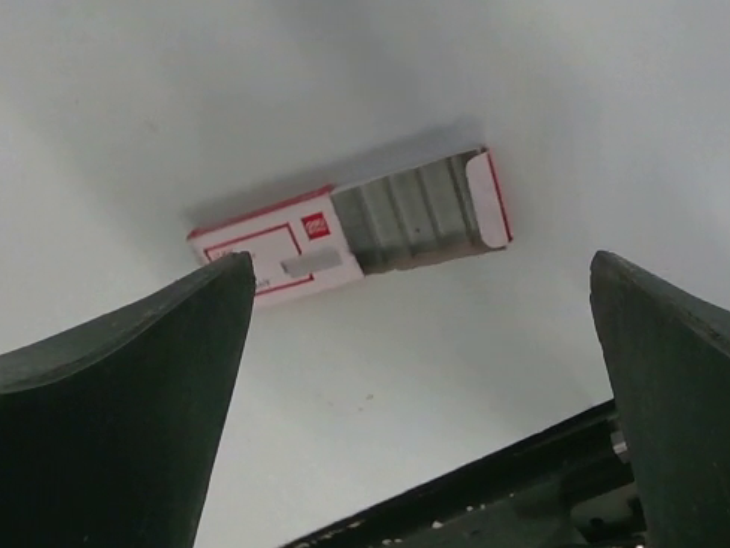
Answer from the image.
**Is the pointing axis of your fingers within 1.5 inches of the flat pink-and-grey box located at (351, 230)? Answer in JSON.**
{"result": false}

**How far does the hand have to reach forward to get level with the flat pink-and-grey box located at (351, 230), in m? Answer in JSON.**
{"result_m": 0.055}

